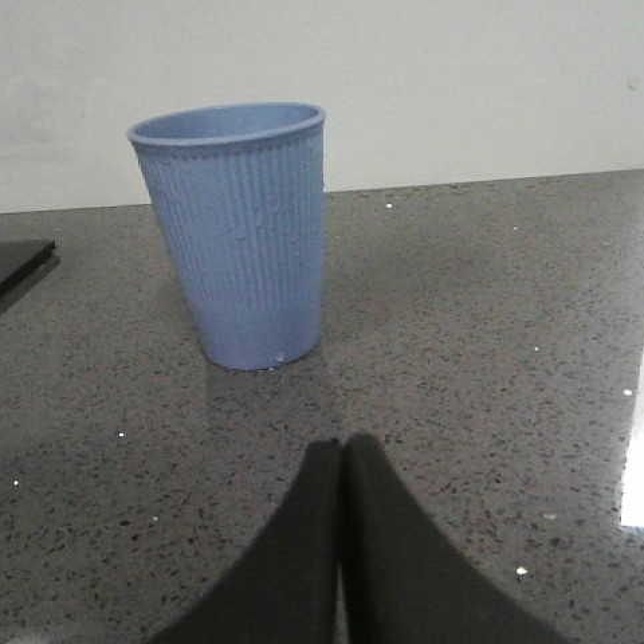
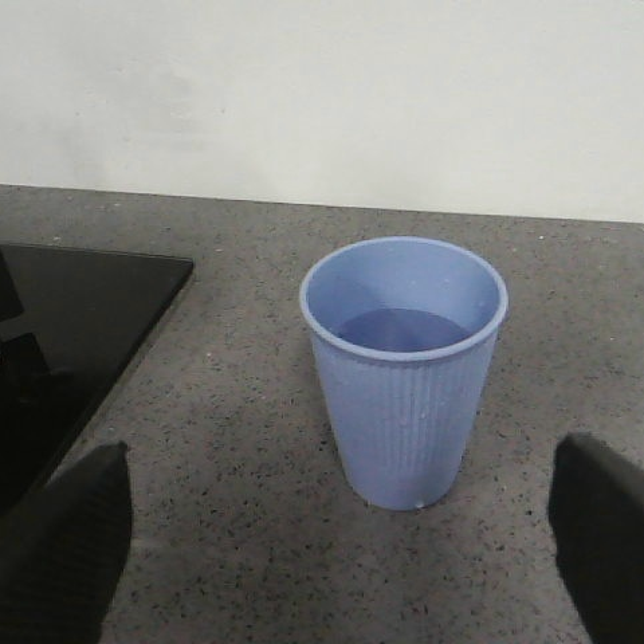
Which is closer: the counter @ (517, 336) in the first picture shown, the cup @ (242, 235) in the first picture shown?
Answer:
cup
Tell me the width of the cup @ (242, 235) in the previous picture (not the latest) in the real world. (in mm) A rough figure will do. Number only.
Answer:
67
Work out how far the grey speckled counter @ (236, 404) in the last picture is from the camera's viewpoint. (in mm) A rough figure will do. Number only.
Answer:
369
